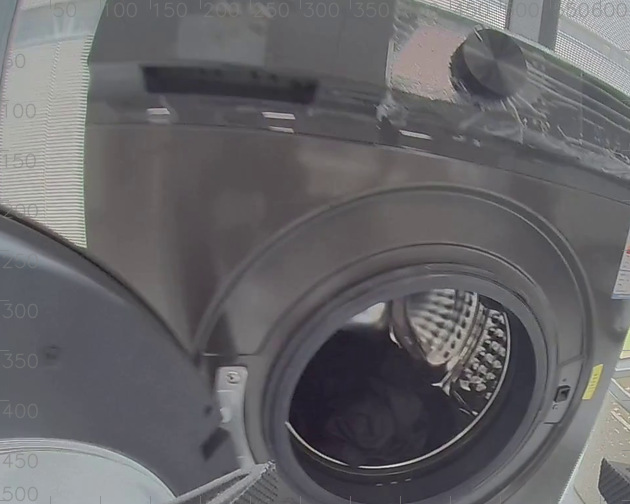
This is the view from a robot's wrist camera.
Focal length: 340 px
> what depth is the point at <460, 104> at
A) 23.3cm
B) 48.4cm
A) 23.3cm
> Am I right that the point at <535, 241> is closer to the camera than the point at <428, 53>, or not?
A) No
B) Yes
A) No
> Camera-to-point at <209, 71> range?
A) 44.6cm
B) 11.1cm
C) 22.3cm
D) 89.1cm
C) 22.3cm
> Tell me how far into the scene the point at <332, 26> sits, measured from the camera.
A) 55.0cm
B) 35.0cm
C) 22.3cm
C) 22.3cm
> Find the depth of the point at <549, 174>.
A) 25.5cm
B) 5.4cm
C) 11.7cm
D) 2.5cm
A) 25.5cm
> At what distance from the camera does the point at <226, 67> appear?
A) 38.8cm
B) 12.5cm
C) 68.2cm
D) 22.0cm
D) 22.0cm
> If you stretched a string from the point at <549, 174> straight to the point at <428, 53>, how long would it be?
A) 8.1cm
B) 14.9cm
B) 14.9cm
